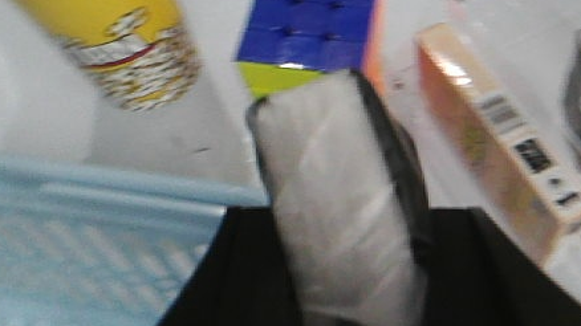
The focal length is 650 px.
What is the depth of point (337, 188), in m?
0.105
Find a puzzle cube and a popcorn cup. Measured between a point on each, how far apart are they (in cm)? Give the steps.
Puzzle cube: pixel (315, 23), depth: about 44.9 cm
Popcorn cup: pixel (105, 4), depth: about 40.9 cm
Difference across the image: about 12.9 cm
Depth difference = 44.9 - 40.9 = 4.0 cm
Total distance = sqrt(difference across the image^2 + depth difference^2) = sqrt(12.9^2 + 4.0^2) = 13.5 cm
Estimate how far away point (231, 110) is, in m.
0.523
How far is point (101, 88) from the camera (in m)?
0.501
